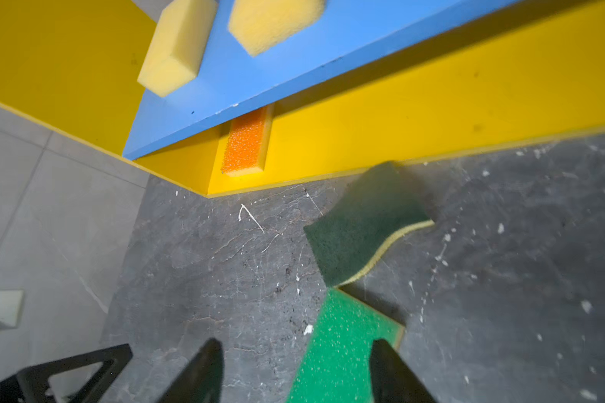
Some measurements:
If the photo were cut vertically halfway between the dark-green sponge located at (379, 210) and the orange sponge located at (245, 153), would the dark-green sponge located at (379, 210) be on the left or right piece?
right
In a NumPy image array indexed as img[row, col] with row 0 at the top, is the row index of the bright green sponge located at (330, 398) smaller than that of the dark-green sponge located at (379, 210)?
no
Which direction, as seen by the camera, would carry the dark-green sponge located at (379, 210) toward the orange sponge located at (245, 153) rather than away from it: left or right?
left
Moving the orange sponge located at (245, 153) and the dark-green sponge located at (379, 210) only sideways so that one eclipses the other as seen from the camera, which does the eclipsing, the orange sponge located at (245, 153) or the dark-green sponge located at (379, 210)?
the dark-green sponge
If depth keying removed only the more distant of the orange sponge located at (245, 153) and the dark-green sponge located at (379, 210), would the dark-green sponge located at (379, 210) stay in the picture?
yes
